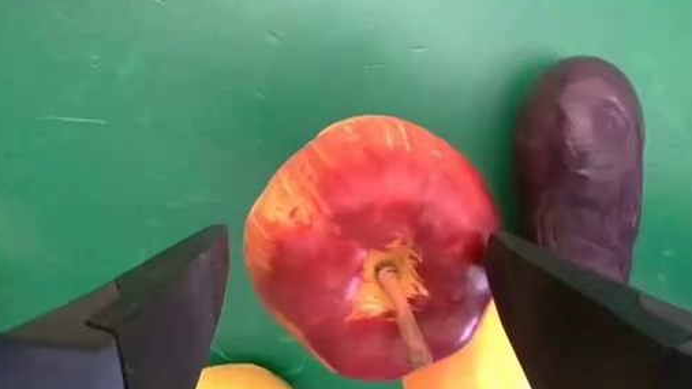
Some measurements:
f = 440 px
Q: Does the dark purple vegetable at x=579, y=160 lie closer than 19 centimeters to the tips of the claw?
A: Yes.
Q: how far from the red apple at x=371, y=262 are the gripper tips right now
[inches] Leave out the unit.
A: 0.3
